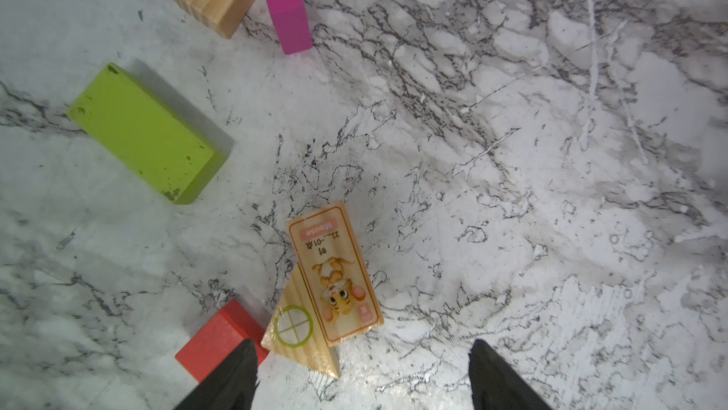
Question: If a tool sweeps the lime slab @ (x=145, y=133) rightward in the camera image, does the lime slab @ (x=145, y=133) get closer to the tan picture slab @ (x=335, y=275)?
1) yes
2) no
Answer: 1)

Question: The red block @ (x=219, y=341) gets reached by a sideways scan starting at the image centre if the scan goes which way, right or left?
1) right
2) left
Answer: 2)

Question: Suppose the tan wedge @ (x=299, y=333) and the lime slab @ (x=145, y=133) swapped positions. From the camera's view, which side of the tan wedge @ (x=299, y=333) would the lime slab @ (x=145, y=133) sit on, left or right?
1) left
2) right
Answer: 2)

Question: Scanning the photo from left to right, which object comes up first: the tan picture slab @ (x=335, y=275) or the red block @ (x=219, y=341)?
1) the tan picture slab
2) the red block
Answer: 2)

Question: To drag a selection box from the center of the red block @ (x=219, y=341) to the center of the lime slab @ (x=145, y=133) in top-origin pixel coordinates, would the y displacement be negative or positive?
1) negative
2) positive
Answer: 1)

